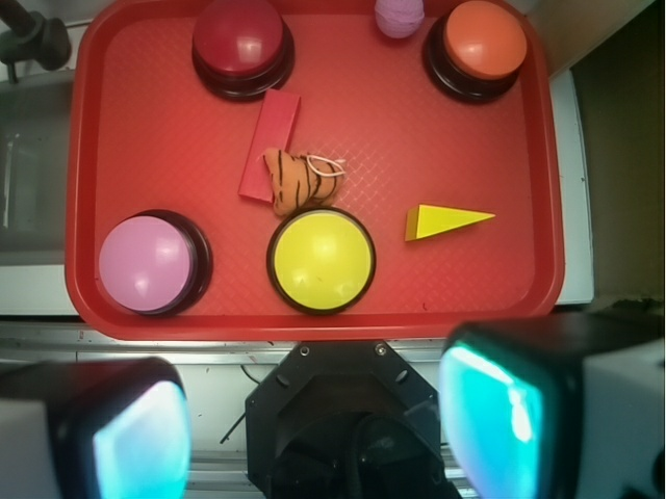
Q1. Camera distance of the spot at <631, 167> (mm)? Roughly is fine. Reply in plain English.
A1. Judging by eye, the spot at <631, 167> is 258mm from the camera.

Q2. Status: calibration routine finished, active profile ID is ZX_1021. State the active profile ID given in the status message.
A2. The active profile ID is ZX_1021.

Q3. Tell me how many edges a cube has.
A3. A cube has twelve edges.

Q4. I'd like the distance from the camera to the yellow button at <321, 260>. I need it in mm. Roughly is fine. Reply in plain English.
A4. The yellow button at <321, 260> has a depth from the camera of 250mm.

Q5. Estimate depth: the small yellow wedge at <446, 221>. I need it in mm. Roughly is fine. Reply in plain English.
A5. From where the picture was taken, the small yellow wedge at <446, 221> is about 257mm away.

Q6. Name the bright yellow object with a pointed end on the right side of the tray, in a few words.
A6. A yellow wedge-shaped block

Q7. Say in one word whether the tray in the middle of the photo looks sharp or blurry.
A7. Sharp

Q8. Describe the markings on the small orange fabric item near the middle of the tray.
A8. It has dark, tiger-like stripes.

